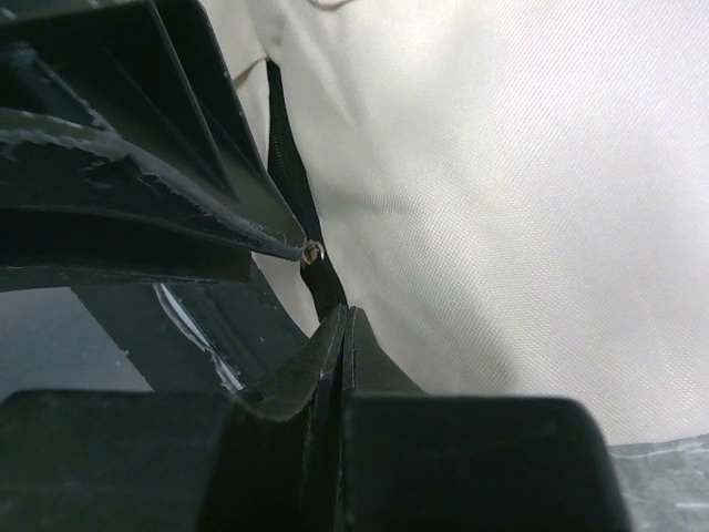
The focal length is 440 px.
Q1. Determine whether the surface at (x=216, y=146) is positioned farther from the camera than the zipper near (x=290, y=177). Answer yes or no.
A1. no

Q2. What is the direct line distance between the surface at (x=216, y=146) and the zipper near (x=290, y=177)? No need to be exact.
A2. Roughly 3 inches in a straight line.

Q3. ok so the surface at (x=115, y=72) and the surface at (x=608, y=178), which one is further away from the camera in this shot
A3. The surface at (x=608, y=178), by depth.

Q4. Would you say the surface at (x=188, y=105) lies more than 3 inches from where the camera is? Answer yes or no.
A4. yes

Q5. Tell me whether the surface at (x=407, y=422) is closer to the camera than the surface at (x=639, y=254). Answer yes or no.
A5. yes

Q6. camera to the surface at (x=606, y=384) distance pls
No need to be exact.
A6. It's about 5 inches away.

